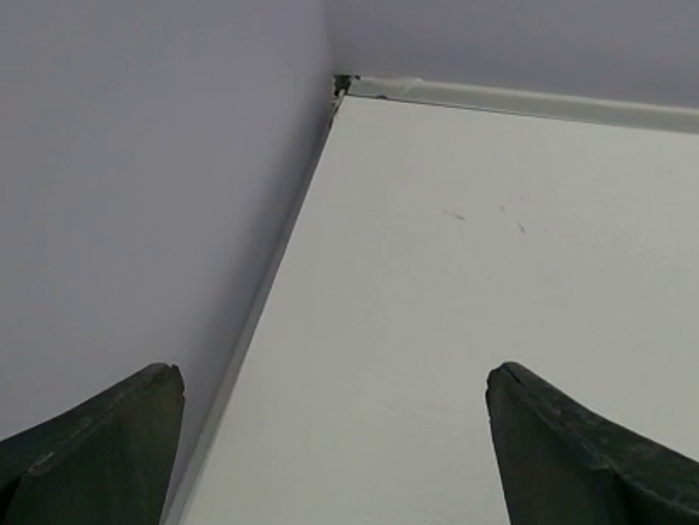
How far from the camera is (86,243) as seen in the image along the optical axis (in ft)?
1.11

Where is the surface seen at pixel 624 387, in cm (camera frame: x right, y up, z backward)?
(18.7, -8.5, -44.6)

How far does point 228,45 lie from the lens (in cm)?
46.1

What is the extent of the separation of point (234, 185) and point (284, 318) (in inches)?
4.21

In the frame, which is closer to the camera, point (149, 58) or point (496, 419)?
point (496, 419)

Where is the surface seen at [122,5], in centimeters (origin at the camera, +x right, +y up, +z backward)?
(-11.3, 12.7, -33.9)

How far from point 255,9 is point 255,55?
33mm

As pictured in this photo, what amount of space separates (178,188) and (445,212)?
227mm

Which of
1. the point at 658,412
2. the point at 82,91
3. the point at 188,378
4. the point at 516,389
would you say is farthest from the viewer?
the point at 188,378

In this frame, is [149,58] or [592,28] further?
[592,28]

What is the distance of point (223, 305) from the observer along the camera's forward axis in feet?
1.69

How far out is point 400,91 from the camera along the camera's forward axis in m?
0.68

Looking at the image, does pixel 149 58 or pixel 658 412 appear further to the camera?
pixel 658 412

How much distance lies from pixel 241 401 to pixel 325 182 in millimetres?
213

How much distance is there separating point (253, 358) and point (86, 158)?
20.3 centimetres

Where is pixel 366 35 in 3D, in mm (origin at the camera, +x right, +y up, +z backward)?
(17, 219, -658)

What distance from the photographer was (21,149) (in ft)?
0.94

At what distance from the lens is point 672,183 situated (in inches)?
21.85

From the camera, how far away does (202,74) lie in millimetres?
432

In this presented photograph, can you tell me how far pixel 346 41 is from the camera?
2.195ft

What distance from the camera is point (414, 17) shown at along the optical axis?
62.9cm

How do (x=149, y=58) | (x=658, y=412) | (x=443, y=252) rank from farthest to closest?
1. (x=443, y=252)
2. (x=658, y=412)
3. (x=149, y=58)
